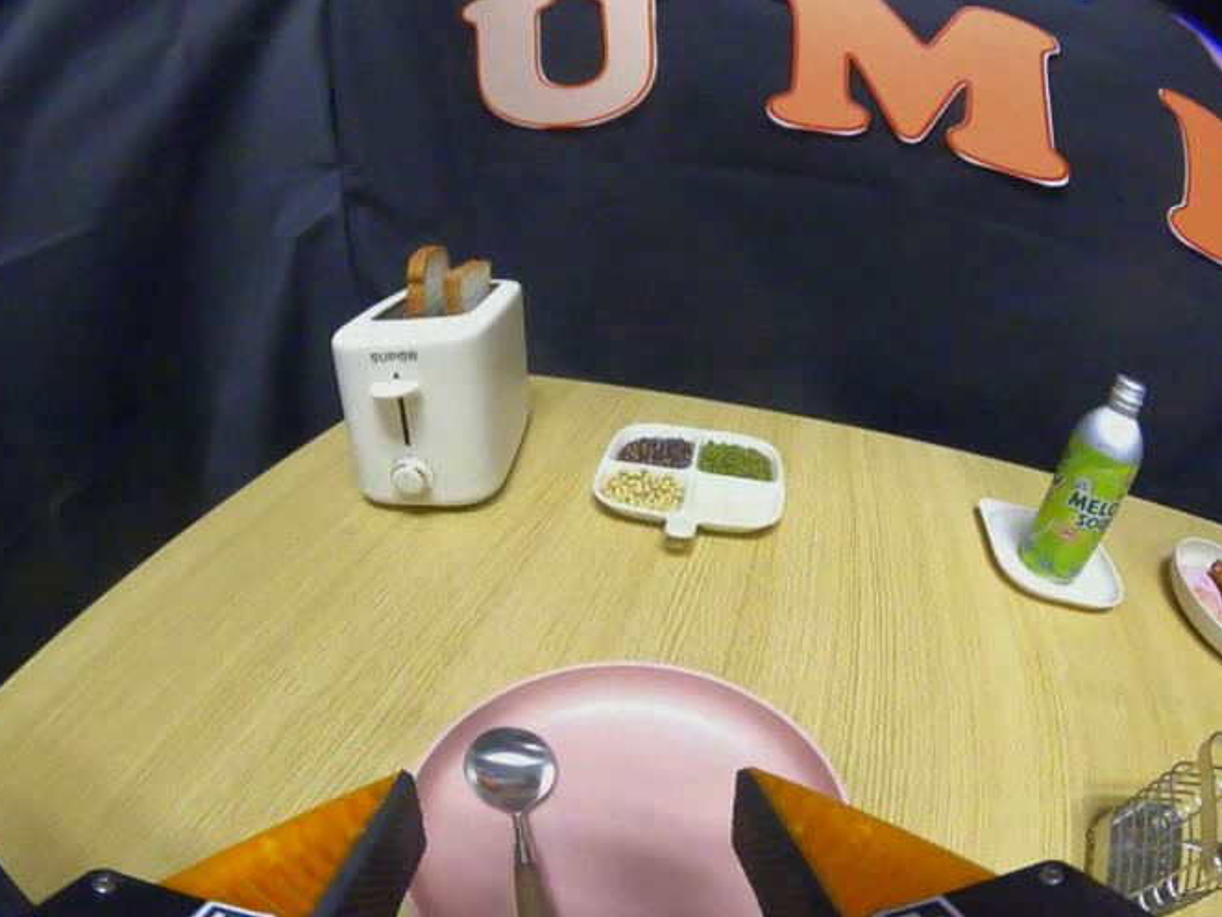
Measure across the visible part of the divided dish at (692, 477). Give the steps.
Physical span ~ 15.9 cm
Edges: (595, 471), (784, 496)
Span in the image = sqrt((784 - 595)**2 + (496 - 471)**2) = 191 px
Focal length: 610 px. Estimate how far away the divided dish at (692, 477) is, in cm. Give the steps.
Distance from the camera = focal length * physical span / span in the image = 610 * 15.9 / 191 = 50.8 cm
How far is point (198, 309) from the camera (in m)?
0.665
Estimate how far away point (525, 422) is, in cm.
61.5
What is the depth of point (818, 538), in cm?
44.8
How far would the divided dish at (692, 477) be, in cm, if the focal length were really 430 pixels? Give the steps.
Distance from the camera = focal length * physical span / span in the image = 430 * 15.9 / 191 = 35.8 cm
